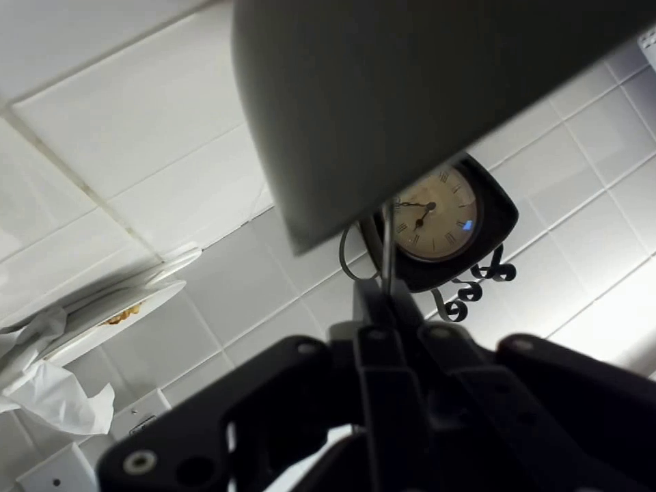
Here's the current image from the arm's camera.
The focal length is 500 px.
Q: Report the depth value at the surface at (357,262). Use a full sentence.
A: The z-distance from the camera to the surface at (357,262) is 62.5 centimetres.
Q: How far away from the viewer does the surface at (281,160) sit? Use a full sentence.
A: In this image, the depth of the surface at (281,160) is roughly 10.7 centimetres.
Q: Say which is more distant from the camera: the surface at (296,354) or the surface at (116,340). Use a full sentence.
A: Checking the surface at (296,354) against the surface at (116,340), the farther from the camera turns out to be the surface at (116,340).
Q: What is the distance between the surface at (281,160) and the surface at (449,31), measured point to point? Use a full sentence.
A: As the crow flies, the surface at (281,160) to the surface at (449,31) is 4.7 centimetres.
